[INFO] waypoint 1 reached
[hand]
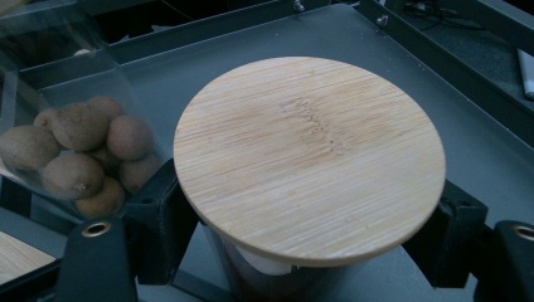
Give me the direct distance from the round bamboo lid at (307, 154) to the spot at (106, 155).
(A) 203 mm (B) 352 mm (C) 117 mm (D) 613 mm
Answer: C
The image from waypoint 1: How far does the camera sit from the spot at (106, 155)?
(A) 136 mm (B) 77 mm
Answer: A
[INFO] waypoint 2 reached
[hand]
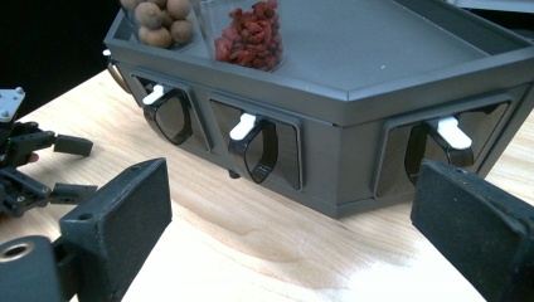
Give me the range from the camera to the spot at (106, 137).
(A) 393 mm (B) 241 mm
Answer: A
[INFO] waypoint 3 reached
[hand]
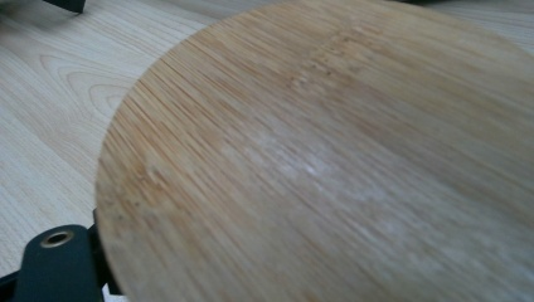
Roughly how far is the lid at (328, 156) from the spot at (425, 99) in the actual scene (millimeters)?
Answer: 18 mm
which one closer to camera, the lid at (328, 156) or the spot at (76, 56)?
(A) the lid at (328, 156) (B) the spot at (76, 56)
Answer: A
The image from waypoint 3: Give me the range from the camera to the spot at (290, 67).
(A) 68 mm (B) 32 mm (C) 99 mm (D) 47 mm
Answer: D
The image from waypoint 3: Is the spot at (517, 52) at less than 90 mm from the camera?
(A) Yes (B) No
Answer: A
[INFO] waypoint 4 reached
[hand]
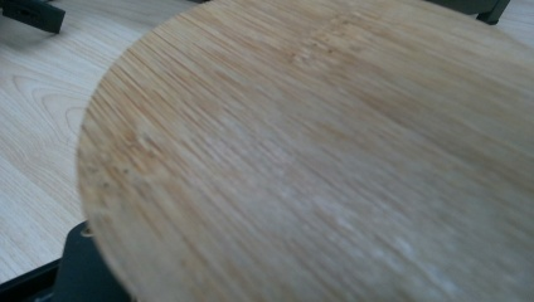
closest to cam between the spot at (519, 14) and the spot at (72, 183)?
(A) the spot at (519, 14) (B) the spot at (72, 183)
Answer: B
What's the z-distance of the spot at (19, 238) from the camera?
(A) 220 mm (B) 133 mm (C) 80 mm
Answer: B
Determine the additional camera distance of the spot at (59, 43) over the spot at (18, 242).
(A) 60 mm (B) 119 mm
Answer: B
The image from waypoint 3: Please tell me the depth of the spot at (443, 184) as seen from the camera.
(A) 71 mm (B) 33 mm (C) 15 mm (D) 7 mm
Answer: B
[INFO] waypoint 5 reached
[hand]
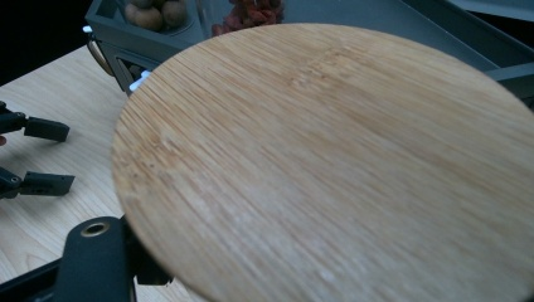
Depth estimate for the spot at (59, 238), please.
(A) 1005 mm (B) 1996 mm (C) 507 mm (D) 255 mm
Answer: D
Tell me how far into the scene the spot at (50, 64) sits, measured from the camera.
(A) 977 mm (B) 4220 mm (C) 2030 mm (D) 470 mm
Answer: D
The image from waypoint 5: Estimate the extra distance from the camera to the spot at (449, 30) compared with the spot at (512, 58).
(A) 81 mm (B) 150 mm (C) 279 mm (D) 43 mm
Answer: D
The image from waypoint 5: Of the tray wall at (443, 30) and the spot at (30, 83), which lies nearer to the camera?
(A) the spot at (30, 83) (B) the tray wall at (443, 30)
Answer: B
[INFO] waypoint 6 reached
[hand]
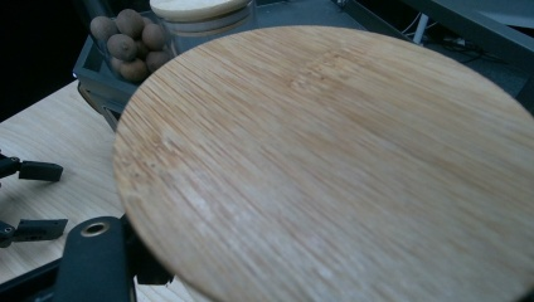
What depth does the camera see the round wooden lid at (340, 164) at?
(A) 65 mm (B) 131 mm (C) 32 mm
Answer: A
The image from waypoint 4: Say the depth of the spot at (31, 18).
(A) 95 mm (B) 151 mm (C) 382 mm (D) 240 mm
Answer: D
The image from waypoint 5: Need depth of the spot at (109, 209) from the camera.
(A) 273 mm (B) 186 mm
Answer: A
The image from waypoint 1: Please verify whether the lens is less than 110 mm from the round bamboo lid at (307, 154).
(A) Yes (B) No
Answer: A
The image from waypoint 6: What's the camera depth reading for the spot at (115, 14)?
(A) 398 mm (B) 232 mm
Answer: B
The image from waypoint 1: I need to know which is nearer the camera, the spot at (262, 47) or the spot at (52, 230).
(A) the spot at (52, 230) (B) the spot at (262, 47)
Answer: A
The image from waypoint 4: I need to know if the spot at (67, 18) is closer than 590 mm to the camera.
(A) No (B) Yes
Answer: B
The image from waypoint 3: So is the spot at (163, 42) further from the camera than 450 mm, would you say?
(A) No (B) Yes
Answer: A
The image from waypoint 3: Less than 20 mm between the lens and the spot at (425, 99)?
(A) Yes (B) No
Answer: B
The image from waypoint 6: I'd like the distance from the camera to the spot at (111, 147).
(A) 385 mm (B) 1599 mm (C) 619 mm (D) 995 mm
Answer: A
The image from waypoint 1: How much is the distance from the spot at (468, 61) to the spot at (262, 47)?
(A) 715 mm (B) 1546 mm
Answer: B
